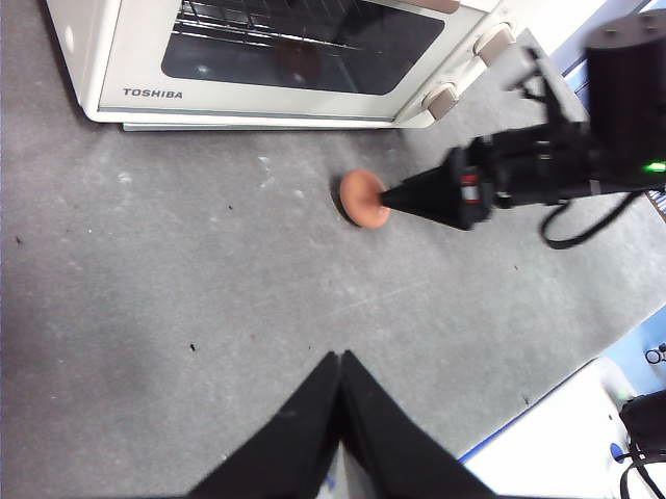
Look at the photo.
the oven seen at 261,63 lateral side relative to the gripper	Left.
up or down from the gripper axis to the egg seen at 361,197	Down.
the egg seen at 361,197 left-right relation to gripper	Right.
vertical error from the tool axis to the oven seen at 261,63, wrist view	0.077 m up.
